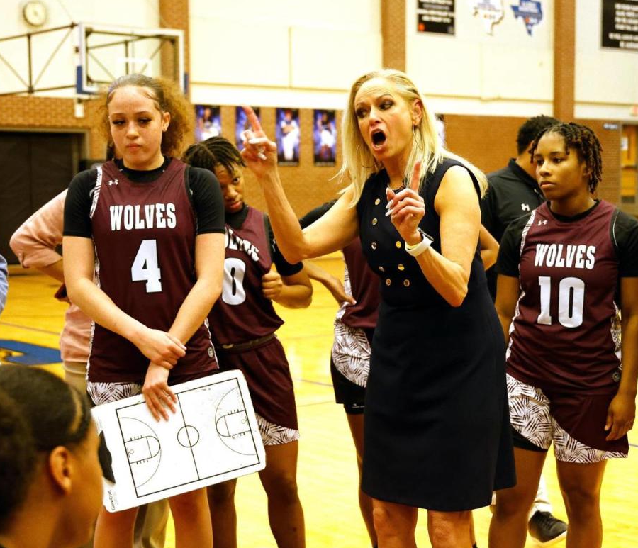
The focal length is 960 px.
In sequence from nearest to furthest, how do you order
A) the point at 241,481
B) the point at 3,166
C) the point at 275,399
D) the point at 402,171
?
the point at 402,171, the point at 275,399, the point at 241,481, the point at 3,166

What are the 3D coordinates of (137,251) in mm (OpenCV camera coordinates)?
(-560, -70, 2963)

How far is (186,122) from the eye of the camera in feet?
10.7

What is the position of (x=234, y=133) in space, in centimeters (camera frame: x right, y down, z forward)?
(-164, -274, 1881)

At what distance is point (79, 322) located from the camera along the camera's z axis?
3518 millimetres

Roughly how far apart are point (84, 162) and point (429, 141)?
15240mm

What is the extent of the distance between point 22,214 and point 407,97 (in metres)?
15.6

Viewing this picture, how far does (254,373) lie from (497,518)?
100 centimetres

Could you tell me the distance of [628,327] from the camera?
10.6 feet

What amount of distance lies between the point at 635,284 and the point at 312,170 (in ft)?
55.6

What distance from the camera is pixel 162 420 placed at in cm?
298

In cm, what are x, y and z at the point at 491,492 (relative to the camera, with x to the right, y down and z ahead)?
(49, 63, 275)

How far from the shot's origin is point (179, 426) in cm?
301

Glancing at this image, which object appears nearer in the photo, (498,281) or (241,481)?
(498,281)

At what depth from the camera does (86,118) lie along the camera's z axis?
17.5 metres

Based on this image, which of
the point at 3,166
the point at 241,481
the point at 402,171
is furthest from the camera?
the point at 3,166

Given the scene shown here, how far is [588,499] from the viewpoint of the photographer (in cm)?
326

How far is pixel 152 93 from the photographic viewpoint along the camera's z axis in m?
3.07

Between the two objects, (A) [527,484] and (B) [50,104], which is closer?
(A) [527,484]

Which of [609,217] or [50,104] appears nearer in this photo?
[609,217]

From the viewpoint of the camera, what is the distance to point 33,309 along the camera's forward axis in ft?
42.6

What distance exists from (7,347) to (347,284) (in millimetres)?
6521

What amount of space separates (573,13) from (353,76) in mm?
6391
